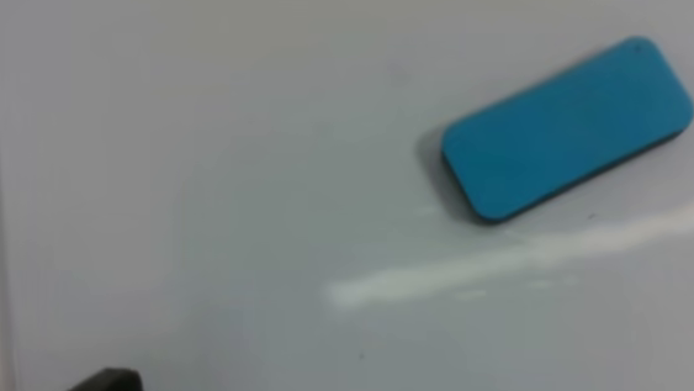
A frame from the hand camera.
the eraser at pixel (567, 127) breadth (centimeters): 5.0
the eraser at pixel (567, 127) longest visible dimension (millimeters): 113
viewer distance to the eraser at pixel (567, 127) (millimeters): 344
